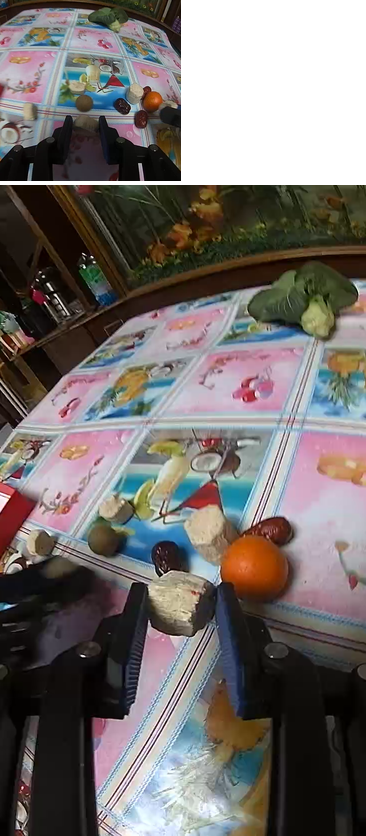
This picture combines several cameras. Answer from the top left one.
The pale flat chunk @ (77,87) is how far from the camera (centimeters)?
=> 16.2 centimeters
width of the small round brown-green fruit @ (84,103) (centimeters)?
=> 2.4 centimeters
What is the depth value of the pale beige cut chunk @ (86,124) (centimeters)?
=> 10.9 centimeters
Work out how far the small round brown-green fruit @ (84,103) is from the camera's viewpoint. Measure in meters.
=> 0.149 meters
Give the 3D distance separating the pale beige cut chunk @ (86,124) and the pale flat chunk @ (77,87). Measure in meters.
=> 0.067 meters
